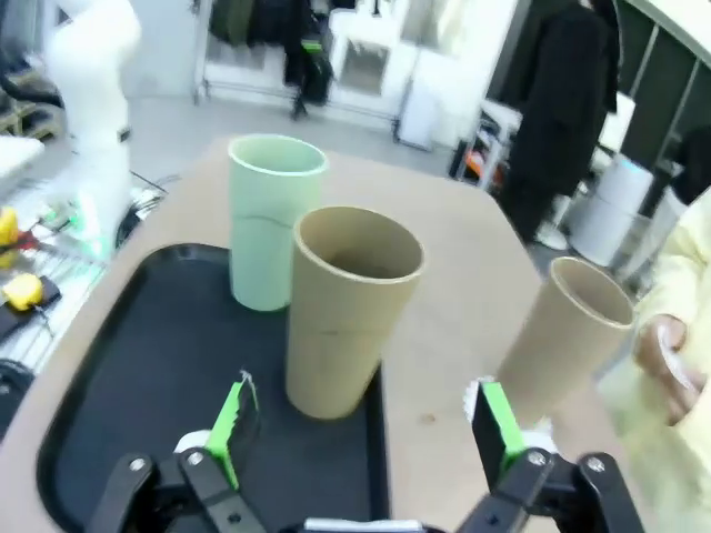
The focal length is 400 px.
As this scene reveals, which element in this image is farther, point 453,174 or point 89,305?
point 453,174

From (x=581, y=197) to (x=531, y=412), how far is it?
3167 millimetres

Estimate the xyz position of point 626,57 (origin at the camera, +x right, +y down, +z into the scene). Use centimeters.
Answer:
(296.7, -243.5, 325.7)

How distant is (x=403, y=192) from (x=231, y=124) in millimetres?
2955

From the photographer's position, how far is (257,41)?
311.2 cm

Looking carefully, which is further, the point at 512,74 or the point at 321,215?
the point at 512,74

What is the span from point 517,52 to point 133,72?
384.9cm

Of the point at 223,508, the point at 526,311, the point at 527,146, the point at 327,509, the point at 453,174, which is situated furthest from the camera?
the point at 453,174

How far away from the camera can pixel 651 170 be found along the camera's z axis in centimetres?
398.9

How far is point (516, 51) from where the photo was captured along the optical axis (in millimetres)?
3369

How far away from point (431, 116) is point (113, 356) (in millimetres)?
3799

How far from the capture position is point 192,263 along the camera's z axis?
0.434m

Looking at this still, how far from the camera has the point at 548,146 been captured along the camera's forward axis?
1.778m

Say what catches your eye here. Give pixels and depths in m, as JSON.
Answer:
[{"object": "mint cup", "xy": [272, 217], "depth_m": 0.324}]

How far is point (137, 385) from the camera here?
296 mm

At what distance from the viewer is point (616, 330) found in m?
0.249

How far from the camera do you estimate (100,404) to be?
0.270 meters

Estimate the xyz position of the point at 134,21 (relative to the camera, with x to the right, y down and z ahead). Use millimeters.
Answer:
(-382, -438, 514)
